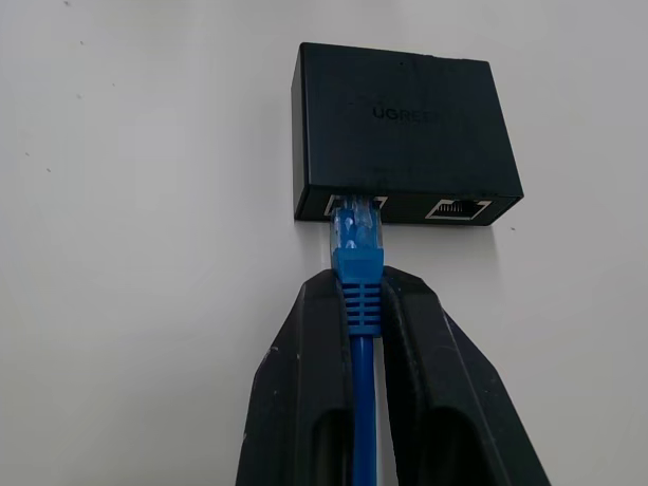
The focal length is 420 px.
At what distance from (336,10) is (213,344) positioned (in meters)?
0.117

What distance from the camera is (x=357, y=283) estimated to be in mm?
90

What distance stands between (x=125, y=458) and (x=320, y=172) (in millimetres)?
74

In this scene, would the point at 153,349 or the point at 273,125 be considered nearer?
the point at 153,349

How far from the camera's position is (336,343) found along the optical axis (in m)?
0.067

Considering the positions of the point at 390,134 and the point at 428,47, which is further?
the point at 428,47

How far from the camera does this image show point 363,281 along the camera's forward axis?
9.0 centimetres

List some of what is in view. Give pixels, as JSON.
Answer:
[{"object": "cable", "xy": [356, 266]}]

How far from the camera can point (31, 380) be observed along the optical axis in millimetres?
85

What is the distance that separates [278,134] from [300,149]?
19 mm

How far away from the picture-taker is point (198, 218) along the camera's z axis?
0.103 m

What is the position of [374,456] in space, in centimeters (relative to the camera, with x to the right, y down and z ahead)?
(1.0, 4.3, 8.3)

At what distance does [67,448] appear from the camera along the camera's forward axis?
83 millimetres

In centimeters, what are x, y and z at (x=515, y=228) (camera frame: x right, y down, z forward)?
(5.5, -0.4, 12.0)

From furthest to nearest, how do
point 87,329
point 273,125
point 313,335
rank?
point 273,125 > point 87,329 > point 313,335

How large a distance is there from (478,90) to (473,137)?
1.6cm

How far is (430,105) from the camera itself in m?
0.107

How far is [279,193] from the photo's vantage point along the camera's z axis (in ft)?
0.361
